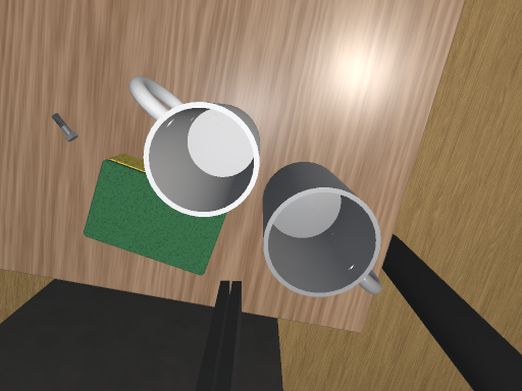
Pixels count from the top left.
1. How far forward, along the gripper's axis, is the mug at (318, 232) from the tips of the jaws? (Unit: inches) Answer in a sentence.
Along where the gripper points, the separation between its tips and the mug at (318, 232) is 6.7in.
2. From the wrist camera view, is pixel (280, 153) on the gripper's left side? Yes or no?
no
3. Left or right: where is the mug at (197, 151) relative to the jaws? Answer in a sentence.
Horizontally, the mug at (197, 151) is offset from the gripper to the left.
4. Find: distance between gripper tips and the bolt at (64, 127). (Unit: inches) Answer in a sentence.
The bolt at (64, 127) lies roughly 9.2in from the fingertips.
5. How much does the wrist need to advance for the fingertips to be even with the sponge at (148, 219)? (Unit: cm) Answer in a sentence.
For the fingertips to be even with the sponge at (148, 219), the arm must advance 13.5cm.
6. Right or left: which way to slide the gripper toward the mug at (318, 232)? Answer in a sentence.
In this image, the mug at (318, 232) sits on the gripper's right.
